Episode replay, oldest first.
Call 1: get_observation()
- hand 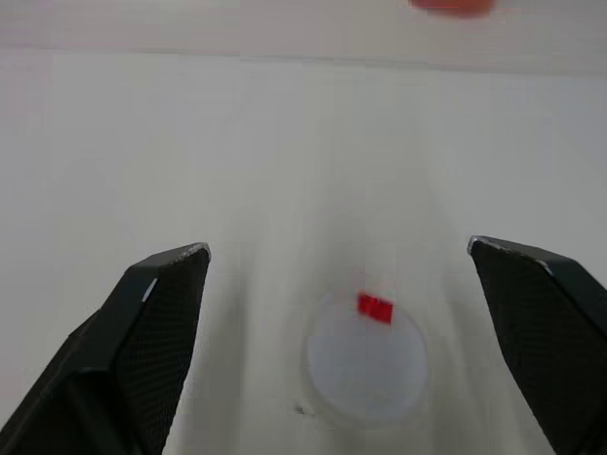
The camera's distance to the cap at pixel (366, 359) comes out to 11.5 centimeters.
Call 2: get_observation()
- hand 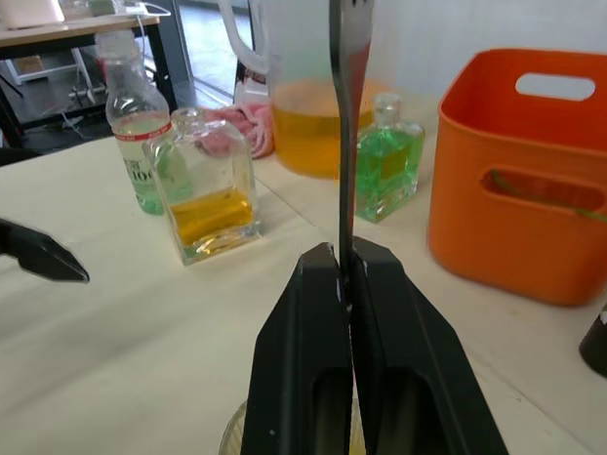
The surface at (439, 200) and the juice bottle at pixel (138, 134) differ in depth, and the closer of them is the surface at (439, 200).
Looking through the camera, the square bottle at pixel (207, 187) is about 36.3 centimeters away.
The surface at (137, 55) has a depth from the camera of 38.0 centimeters.
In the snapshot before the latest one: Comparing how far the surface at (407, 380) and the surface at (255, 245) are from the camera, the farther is the surface at (255, 245).
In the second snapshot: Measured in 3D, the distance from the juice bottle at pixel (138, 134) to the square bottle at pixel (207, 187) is 11.3 centimeters.
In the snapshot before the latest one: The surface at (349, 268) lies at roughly 14.0 centimeters from the camera.
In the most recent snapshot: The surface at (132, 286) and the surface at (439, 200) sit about 29.5 centimeters from each other.
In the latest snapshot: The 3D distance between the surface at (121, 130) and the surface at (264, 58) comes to 20.3 centimeters.
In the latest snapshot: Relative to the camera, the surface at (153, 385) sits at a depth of 28.2 centimeters.
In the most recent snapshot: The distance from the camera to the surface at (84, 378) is 28.8 centimeters.
